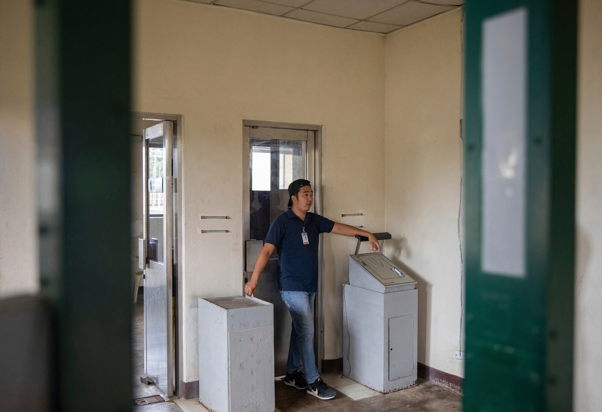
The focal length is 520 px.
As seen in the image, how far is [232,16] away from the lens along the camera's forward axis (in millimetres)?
4062

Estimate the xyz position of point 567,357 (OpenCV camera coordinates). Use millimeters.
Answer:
(346, 196, 680)

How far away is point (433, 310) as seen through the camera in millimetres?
4395

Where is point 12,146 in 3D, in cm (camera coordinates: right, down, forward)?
(-182, -38, 331)

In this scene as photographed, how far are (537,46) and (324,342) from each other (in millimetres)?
4164

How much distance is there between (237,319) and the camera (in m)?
3.47

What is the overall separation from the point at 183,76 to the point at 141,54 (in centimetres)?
33

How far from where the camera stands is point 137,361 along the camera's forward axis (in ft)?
15.5

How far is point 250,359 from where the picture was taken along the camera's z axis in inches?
138

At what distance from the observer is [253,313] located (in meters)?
3.53

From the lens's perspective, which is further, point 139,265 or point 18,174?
point 139,265

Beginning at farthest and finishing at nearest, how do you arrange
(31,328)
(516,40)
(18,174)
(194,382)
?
(194,382), (18,174), (516,40), (31,328)

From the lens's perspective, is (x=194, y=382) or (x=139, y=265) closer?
(x=194, y=382)

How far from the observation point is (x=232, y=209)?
4.07 m

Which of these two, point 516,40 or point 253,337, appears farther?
point 253,337

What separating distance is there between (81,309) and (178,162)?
139 inches

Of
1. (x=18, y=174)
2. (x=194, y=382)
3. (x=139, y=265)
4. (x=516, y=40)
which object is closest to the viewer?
(x=516, y=40)

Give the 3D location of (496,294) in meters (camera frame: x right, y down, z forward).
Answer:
(0.26, 0.12, 0.69)

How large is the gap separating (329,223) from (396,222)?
0.78 meters

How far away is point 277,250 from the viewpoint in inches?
162

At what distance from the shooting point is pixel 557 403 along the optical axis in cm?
67

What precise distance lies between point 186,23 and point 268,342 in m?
2.38

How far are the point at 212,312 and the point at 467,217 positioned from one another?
3.13 metres
